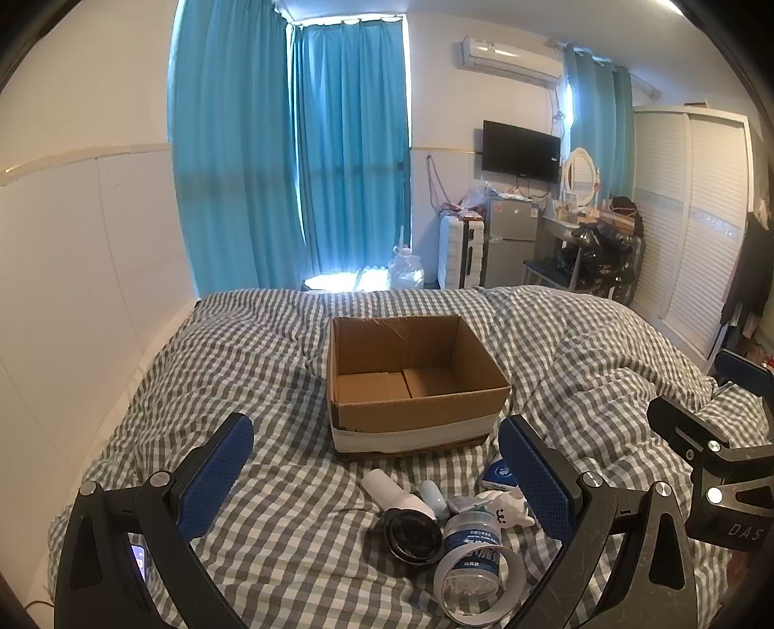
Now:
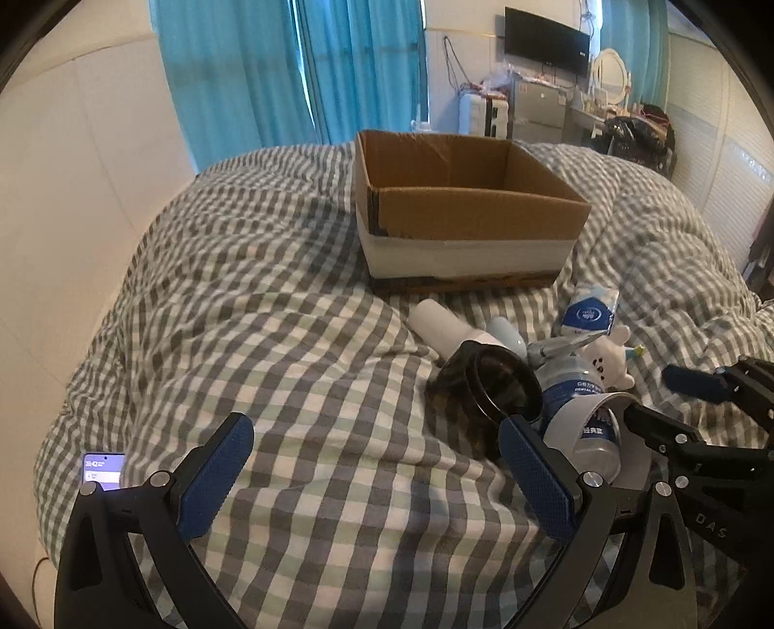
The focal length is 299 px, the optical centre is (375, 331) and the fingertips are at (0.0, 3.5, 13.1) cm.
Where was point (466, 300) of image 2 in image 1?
[410, 463]
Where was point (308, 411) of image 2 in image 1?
[291, 546]
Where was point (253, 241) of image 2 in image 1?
[250, 413]
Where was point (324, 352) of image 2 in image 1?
[301, 509]
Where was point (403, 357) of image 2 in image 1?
[353, 513]
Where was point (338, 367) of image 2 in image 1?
[310, 519]
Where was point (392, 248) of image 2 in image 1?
[349, 436]
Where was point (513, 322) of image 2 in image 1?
[443, 480]
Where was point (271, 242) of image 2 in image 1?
[264, 416]
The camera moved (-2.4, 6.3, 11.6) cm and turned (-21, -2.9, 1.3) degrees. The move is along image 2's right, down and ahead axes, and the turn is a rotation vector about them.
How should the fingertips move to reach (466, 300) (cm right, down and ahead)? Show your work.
Same point in image 1: (410, 463)
Lens distortion: too large to triangulate
Depth ≈ 28.9 cm
Right of the camera ≈ 9.2 cm
Down from the camera ≈ -3.1 cm
From the fingertips = (right, down, depth) - fingertips = (9.2, -3.1, 28.9) - (0.0, 3.5, 13.1) = (9.2, -6.6, 15.8) cm
Would the fingertips close on that exact spot? no
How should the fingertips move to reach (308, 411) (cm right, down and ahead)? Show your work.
Same point in image 1: (291, 546)
Lens distortion: too large to triangulate
Depth ≈ 14.4 cm
Right of the camera ≈ -3.3 cm
Down from the camera ≈ 4.0 cm
From the fingertips = (right, down, depth) - fingertips = (-3.3, 4.0, 14.4) - (0.0, 3.5, 13.1) = (-3.3, 0.5, 1.3) cm
Would the fingertips close on that exact spot? maybe
